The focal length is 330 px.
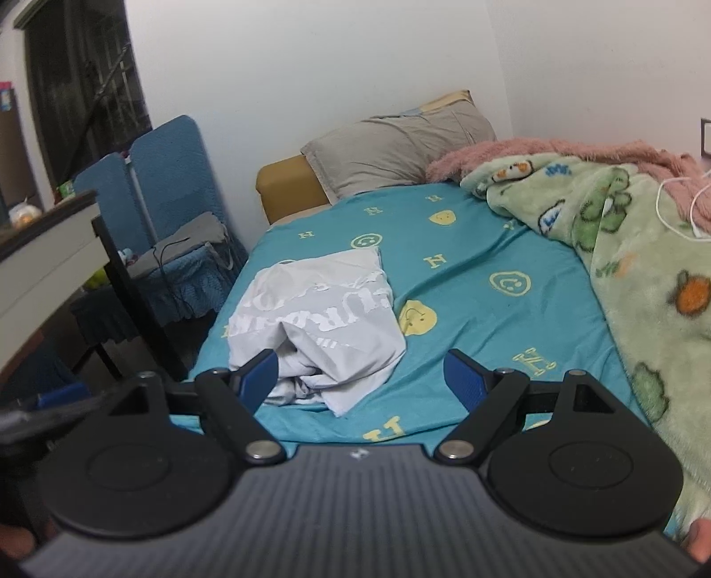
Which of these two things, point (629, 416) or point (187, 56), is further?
point (187, 56)

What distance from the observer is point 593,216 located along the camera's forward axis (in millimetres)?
467

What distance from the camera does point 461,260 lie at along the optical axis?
0.578 metres

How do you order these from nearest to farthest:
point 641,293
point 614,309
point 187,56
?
point 641,293 < point 614,309 < point 187,56

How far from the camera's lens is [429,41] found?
1083mm

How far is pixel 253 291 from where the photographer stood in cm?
63.6

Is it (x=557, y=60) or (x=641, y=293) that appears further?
(x=557, y=60)

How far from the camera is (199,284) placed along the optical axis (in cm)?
105.0

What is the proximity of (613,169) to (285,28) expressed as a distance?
1251mm

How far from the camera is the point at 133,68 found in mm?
1033

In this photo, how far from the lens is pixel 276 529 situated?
1.43 inches

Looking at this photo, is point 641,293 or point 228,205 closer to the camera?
point 641,293

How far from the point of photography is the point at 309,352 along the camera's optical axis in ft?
1.226

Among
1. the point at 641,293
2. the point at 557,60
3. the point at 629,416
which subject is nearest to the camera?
the point at 629,416

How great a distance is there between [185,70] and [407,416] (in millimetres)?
1501

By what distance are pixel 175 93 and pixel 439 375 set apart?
1480mm

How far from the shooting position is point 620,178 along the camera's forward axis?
0.449m

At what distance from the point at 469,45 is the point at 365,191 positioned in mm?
822

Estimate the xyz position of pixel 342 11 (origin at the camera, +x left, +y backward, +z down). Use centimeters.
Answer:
(8.0, -101.3, -105.7)

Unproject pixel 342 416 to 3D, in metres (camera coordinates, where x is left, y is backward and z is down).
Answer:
(0.022, -0.341, 0.155)

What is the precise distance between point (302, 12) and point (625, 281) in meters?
1.390

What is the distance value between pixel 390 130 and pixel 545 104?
1.965ft

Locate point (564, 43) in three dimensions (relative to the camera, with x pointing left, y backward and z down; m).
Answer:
(-0.632, -0.695, -0.727)
